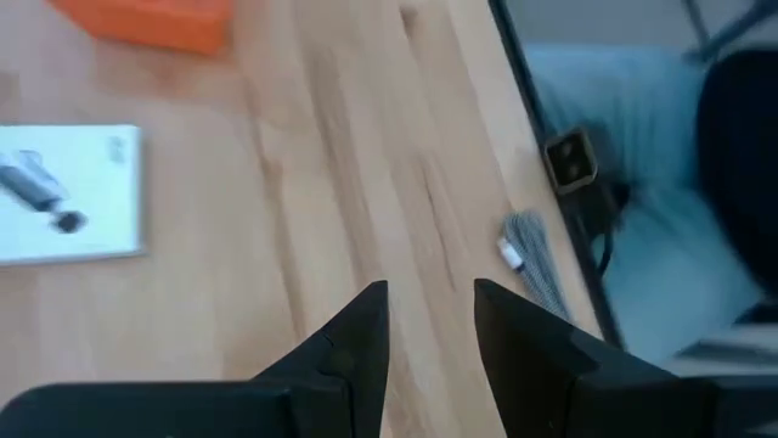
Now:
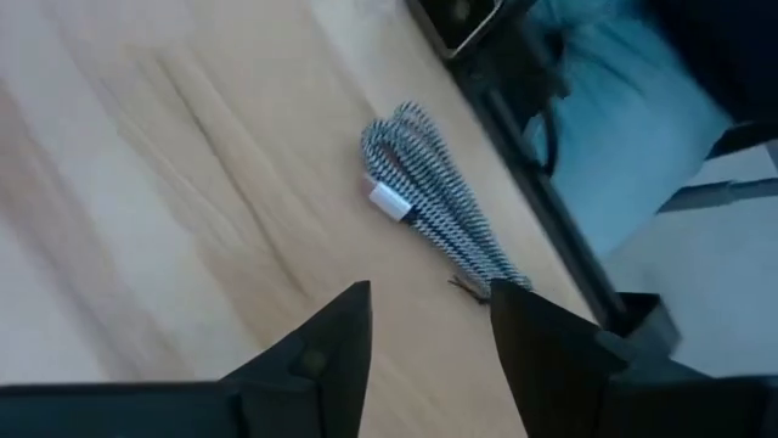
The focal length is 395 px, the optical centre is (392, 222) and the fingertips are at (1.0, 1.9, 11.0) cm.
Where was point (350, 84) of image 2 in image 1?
[503, 189]
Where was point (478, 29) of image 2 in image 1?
[579, 181]
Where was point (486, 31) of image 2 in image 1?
[583, 184]
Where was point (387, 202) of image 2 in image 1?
[510, 257]
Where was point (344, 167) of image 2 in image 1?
[491, 232]
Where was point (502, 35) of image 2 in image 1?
[590, 187]
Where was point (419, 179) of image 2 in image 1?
[529, 250]
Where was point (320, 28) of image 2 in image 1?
[494, 157]
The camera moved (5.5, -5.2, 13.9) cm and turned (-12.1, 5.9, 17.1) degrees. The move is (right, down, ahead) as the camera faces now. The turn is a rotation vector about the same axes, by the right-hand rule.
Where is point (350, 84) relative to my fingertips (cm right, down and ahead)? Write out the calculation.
Match in image 1: (503, 189)
Lens distortion: small
Without the rotation = (503, 189) rotated by (12.1, -5.9, -17.1) degrees = (437, 78)
Parallax in x = 437 - 350 = 87 px
Pixels from centre = 437 - 392 = 45 px
Depth = (focal length * move right - pixels from centre * move ahead) / parallax = (395 * 5.5 - 45 * 13.9) / 87 = (2172.5 - 625.5) / 87 = 1547 / 87 = 17.8 cm
Right of the camera = (x - centre x) * depth / focal length = (350 - 392) * 17.8 / 395 = -1.9 cm
Down from the camera = (y - centre y) * depth / focal length = (84 - 222) * 17.8 / 395 = -6.2 cm
Offset = (right, down, depth) - fingertips = (-1.9, -6.2, 17.8) - (1.0, 1.9, 11.0) = (-2.9, -8.1, 6.8) cm
Between the fingers? no
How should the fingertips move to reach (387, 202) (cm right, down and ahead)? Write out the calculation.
Match in image 1: (510, 257)
Lens distortion: small
Without the rotation = (510, 257) rotated by (12.1, -5.9, -17.1) degrees = (461, 145)
Parallax in x = 461 - 387 = 74 px
Pixels from centre = 461 - 392 = 69 px
Depth = (focal length * move right - pixels from centre * move ahead) / parallax = (395 * 5.5 - 69 * 13.9) / 74 = (2172.5 - 959.1) / 74 = 1213.4 / 74 = 16.4 cm
Right of the camera = (x - centre x) * depth / focal length = (387 - 392) * 16.4 / 395 = -0.2 cm
Down from the camera = (y - centre y) * depth / focal length = (202 - 222) * 16.4 / 395 = -0.8 cm
Offset = (right, down, depth) - fingertips = (-0.2, -0.8, 16.4) - (1.0, 1.9, 11.0) = (-1.2, -2.7, 5.4) cm
Between the fingers? no
